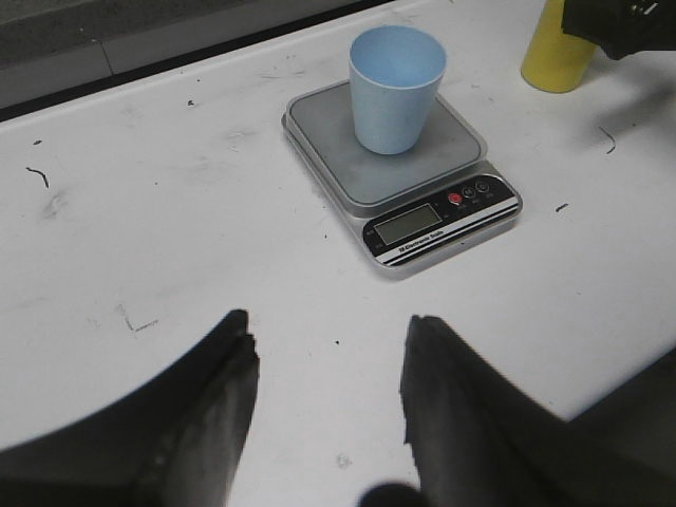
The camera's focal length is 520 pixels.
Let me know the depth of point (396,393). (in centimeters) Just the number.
36.3
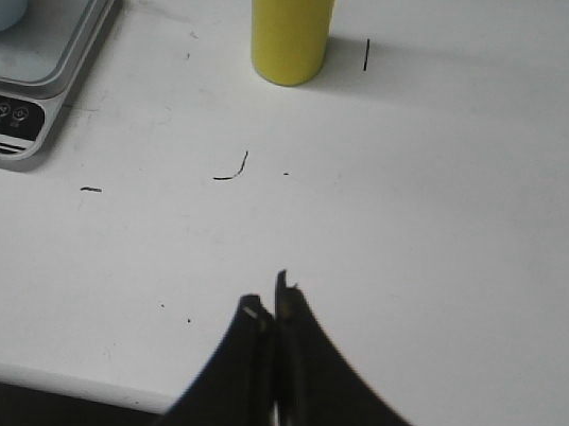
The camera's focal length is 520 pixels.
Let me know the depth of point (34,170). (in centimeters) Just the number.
39.4
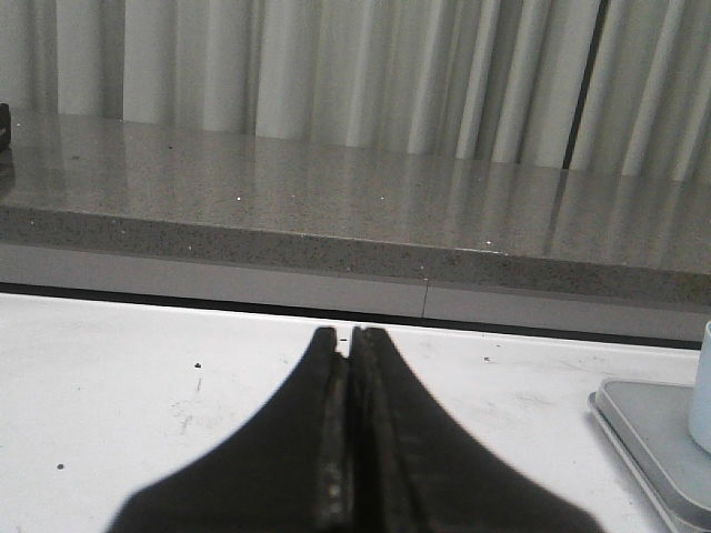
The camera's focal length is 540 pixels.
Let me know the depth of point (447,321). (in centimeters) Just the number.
62.4
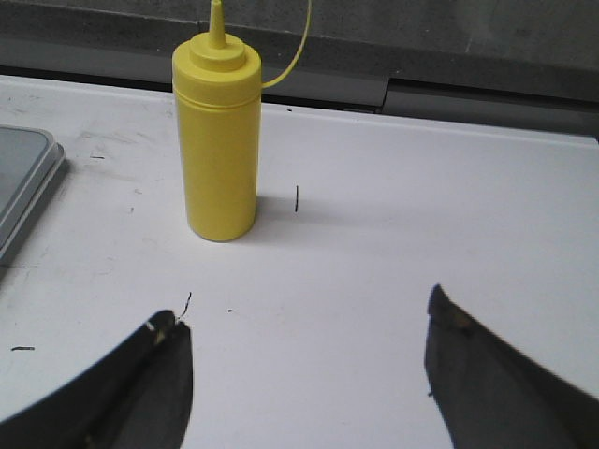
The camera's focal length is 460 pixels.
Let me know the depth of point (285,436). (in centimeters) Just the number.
31.2
